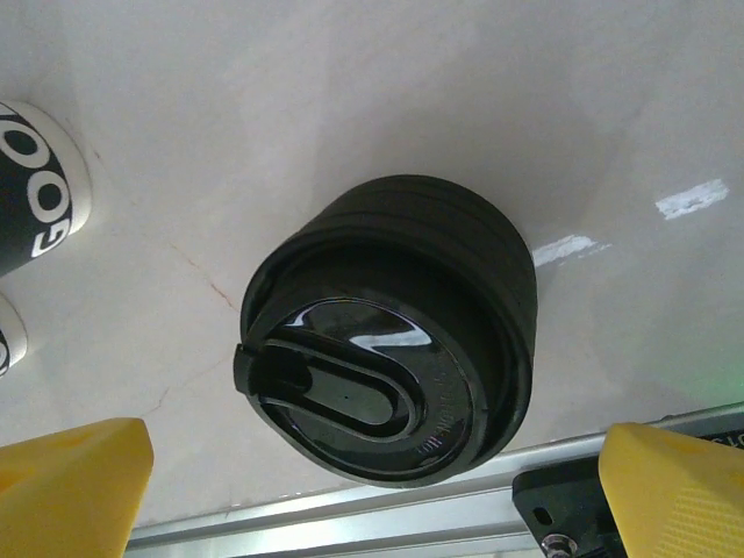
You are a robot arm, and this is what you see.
Figure out the distance from the fingertips to the black lid.
1.1 inches
